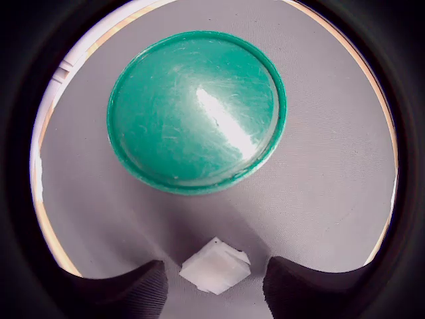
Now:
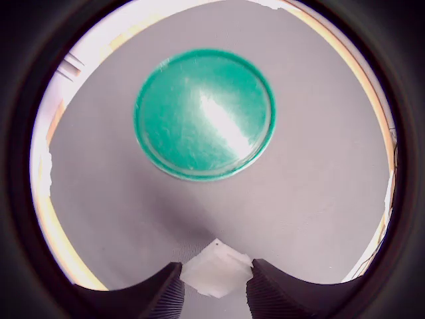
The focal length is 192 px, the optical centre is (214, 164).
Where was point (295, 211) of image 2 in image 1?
[308, 225]
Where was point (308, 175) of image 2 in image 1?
[324, 182]
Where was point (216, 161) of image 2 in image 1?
[208, 166]
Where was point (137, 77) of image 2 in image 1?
[116, 69]
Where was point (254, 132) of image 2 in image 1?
[258, 128]
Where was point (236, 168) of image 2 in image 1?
[237, 176]
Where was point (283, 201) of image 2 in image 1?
[295, 215]
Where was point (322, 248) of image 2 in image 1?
[333, 261]
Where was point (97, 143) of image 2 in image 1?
[75, 147]
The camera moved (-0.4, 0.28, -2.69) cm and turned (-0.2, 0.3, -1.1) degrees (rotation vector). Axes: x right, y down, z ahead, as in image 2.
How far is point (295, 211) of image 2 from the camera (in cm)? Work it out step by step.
In image 1: (308, 225)
Lens distortion: too large to triangulate
Estimated depth: about 10.9 cm
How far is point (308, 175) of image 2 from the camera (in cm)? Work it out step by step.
In image 1: (324, 182)
Lens distortion: too large to triangulate
Estimated depth: about 11.0 cm
